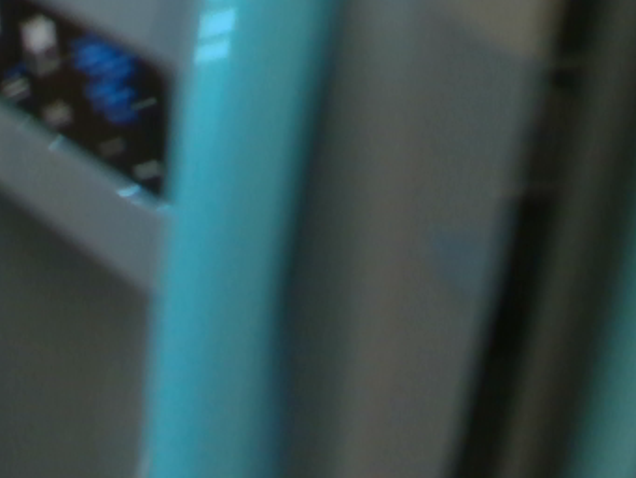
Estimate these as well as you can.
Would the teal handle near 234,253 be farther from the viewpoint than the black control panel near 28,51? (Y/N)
N

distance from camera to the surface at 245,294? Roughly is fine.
roughly 0.19 metres

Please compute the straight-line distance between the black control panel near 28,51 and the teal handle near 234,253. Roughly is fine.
roughly 0.08 metres

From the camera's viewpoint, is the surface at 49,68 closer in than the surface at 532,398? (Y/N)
Y

